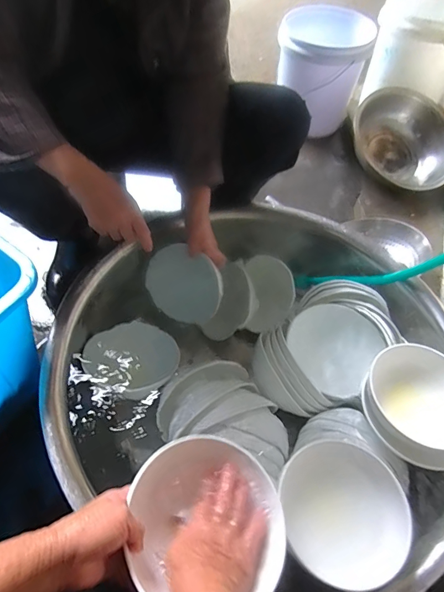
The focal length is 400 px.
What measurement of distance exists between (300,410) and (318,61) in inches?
39.21

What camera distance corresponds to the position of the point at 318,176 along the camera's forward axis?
129.6 cm

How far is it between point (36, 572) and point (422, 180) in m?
1.31

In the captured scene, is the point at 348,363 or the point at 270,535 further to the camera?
the point at 348,363

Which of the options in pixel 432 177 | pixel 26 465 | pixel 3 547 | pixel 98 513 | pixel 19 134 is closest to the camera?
pixel 3 547

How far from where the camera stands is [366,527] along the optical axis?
0.55 metres

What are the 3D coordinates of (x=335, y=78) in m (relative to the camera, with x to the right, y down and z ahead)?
(0.340, -0.654, 1.195)

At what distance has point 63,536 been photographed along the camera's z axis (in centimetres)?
37.2

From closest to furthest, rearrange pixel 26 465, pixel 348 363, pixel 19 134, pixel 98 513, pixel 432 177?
pixel 98 513 → pixel 19 134 → pixel 26 465 → pixel 348 363 → pixel 432 177

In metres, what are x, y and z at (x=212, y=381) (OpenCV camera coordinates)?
(-0.016, 0.149, 0.699)

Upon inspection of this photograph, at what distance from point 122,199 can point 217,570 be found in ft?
1.57

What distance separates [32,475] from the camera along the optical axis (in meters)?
0.64

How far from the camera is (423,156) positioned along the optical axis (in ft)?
4.00

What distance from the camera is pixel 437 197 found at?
119.9cm

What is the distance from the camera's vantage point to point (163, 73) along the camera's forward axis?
69.2cm

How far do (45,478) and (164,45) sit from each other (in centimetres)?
72.3

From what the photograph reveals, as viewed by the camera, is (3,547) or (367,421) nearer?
(3,547)

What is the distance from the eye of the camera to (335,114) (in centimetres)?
129.5

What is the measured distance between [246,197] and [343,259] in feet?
1.00

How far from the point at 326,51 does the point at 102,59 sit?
769 millimetres

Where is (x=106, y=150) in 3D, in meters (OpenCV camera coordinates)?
(-0.230, -0.288, 0.783)

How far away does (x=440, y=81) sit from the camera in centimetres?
129.4

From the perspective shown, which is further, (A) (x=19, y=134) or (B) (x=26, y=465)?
(B) (x=26, y=465)
